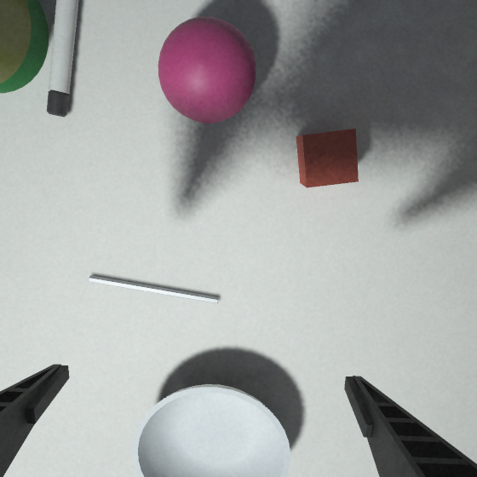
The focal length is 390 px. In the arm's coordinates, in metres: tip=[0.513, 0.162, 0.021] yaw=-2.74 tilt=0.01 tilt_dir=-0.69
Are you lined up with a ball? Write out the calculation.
Ball: pixel (207, 69)
Spot straight below the gripper: (221, 290)
Offset right in the picture ≈ -0.004 m
Offset up in the picture ≈ 0.100 m
Picture right, in the arm's axes = (cos(yaw), sin(yaw)) = (cos(-2.74), sin(-2.74)) = (-0.920, -0.391)
Picture up, in the arm's axes = (-sin(yaw), cos(yaw)) = (0.391, -0.920)
Move = offset right · picture right + offset up · picture up = -0.004 · (-0.920, -0.391) + 0.100 · (0.391, -0.920) = (0.043, -0.090) m
Target = tip + move = (0.513, 0.162) + (0.043, -0.090) = (0.556, 0.072) m
Length of the move = √(0.043² + (-0.090)²) = 0.100 m
Lined up (within 0.02 m)? 0.100 ≥ 0.02, so no
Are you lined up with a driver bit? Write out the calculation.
Driver bit: pixel (153, 289)
Spot straight below the gripper: (221, 290)
Offset right in the picture ≈ -0.035 m
Offset up in the picture ≈ 0.001 m
Picture right, in the arm's axes = (cos(yaw), sin(yaw)) = (cos(-2.74), sin(-2.74)) = (-0.920, -0.391)
Picture up, in the arm's axes = (-sin(yaw), cos(yaw)) = (0.391, -0.920)
Move = offset right · picture right + offset up · picture up = -0.035 · (-0.920, -0.391) + 0.001 · (0.391, -0.920) = (0.033, 0.013) m
Target = tip + move = (0.513, 0.162) + (0.033, 0.013) = (0.546, 0.175) m
Length of the move = √(0.033² + 0.013²) = 0.035 m
Lined up (within 0.02 m)? 0.035 ≥ 0.02, so no
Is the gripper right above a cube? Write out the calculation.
Cube: pixel (327, 158)
Spot straight below the gripper: (221, 290)
Offset right in the picture ≈ 0.045 m
Offset up in the picture ≈ 0.069 m
Picture right, in the arm's axes = (cos(yaw), sin(yaw)) = (cos(-2.74), sin(-2.74)) = (-0.920, -0.391)
Picture up, in the arm's axes = (-sin(yaw), cos(yaw)) = (0.391, -0.920)
Move = offset right · picture right + offset up · picture up = 0.045 · (-0.920, -0.391) + 0.069 · (0.391, -0.920) = (-0.014, -0.081) m
Target = tip + move = (0.513, 0.162) + (-0.014, -0.081) = (0.499, 0.081) m
Length of the move = √((-0.014)² + (-0.081)²) = 0.082 m
Lined up (within 0.02 m)? 0.082 ≥ 0.02, so no
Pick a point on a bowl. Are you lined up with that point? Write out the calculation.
Bowl: pixel (210, 436)
Spot straight below the gripper: (221, 290)
Offset right in the picture ≈ -0.004 m
Offset up in the picture ≈ -0.086 m
Picture right, in the arm's axes = (cos(yaw), sin(yaw)) = (cos(-2.74), sin(-2.74)) = (-0.920, -0.391)
Picture up, in the arm's axes = (-sin(yaw), cos(yaw)) = (0.391, -0.920)
Move = offset right · picture right + offset up · picture up = -0.004 · (-0.920, -0.391) + (-0.086) · (0.391, -0.920) = (-0.030, 0.081) m
Target = tip + move = (0.513, 0.162) + (-0.030, 0.081) = (0.483, 0.243) m
Length of the move = √((-0.030)² + 0.081²) = 0.086 m
Lined up (within 0.02 m)? 0.086 ≥ 0.02, so no
